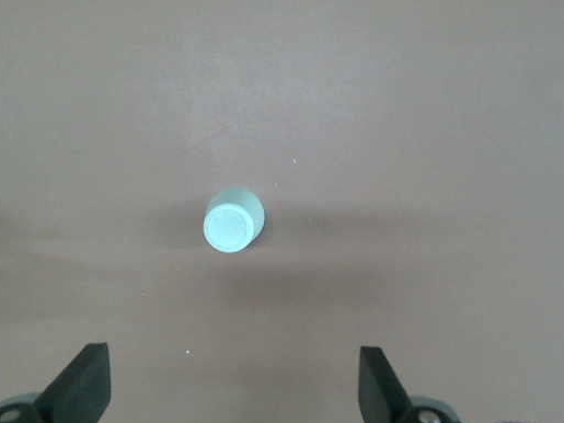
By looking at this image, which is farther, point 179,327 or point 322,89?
point 179,327

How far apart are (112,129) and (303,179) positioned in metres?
0.253

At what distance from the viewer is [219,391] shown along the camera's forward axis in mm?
594

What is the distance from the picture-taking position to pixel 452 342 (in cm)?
58.5

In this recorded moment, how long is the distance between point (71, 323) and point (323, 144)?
420mm

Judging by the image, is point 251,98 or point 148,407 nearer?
point 251,98

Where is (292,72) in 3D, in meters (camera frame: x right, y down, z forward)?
(0.013, -0.172, 0.523)

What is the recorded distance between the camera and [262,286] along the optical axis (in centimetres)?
56.9

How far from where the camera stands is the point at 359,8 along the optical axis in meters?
0.511

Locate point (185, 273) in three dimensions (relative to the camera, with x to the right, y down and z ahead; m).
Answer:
(-0.129, 0.083, 0.565)

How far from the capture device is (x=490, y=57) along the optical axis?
0.523 metres

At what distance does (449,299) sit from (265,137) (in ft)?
1.067

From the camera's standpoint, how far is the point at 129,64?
51.8 cm

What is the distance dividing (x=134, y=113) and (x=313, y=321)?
361mm

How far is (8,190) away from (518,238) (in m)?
0.673

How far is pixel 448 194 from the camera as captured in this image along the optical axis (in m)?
0.551

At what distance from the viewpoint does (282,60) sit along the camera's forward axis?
52.0 cm

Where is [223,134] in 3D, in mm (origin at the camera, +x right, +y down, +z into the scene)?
(-74, -98, 535)

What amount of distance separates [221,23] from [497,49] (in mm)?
340

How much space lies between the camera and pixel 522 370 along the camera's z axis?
59.2 centimetres

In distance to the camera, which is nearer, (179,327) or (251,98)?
(251,98)
